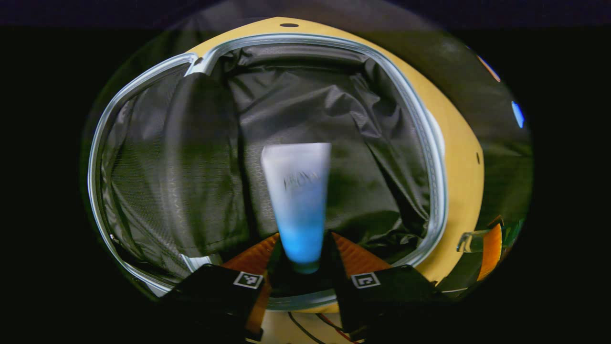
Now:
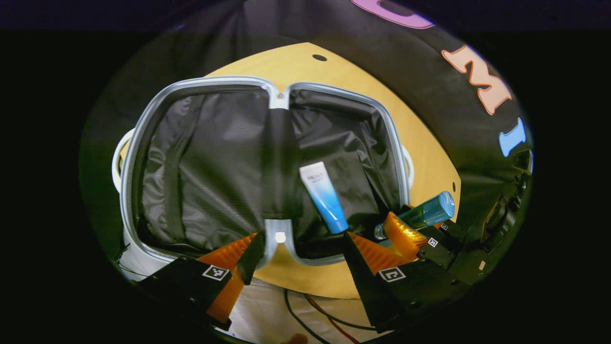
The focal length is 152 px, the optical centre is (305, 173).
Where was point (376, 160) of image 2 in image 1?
[384, 124]
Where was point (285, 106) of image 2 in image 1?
[202, 70]
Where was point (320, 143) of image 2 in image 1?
[281, 109]
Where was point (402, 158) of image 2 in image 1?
[425, 116]
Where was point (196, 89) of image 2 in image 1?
[132, 92]
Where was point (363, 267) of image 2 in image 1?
on the gripper
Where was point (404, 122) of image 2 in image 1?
[409, 78]
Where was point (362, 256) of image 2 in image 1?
on the gripper
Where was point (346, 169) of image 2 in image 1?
[335, 142]
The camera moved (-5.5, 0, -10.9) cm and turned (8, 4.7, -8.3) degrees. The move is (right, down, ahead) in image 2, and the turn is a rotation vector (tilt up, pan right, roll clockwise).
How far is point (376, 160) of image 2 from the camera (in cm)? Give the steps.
In image 1: (384, 124)
Lens distortion: too large to triangulate
Depth ≈ 29.5 cm
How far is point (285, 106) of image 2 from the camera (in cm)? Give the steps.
In image 1: (202, 70)
Lens distortion: too large to triangulate
Depth ≈ 19.5 cm
